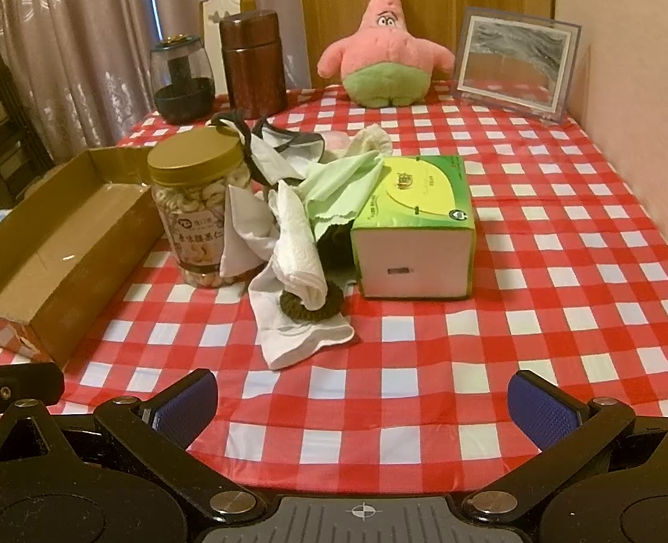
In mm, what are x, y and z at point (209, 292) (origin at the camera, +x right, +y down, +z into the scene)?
(-126, 21, 437)

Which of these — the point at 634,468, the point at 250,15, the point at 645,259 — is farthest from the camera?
the point at 250,15

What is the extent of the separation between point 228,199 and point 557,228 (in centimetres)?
34.5

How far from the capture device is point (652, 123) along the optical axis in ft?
1.39

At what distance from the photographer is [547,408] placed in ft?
0.36

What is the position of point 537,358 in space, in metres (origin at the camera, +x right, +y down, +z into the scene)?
(0.162, 0.070, 0.325)

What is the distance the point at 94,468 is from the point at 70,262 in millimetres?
523

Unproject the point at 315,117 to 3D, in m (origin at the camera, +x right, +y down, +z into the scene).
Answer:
(-0.035, -0.267, 0.744)

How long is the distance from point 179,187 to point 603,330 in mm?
391

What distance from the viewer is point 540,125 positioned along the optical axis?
648mm

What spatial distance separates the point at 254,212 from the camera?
0.41 metres

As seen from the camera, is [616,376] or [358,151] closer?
[616,376]

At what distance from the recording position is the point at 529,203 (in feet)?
1.59

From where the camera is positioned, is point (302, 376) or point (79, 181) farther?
point (79, 181)

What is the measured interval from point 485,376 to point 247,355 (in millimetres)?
194

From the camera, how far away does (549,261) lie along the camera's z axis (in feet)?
1.34

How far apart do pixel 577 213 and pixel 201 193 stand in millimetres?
409

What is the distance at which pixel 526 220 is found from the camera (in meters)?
0.46

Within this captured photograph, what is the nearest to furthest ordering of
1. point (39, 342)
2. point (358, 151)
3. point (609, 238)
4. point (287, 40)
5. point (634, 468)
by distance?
1. point (634, 468)
2. point (39, 342)
3. point (609, 238)
4. point (358, 151)
5. point (287, 40)

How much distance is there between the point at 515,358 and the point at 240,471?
0.22m

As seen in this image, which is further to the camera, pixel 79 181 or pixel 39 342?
pixel 79 181

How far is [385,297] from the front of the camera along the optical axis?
15.55 inches

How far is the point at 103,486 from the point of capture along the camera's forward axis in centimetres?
6.1
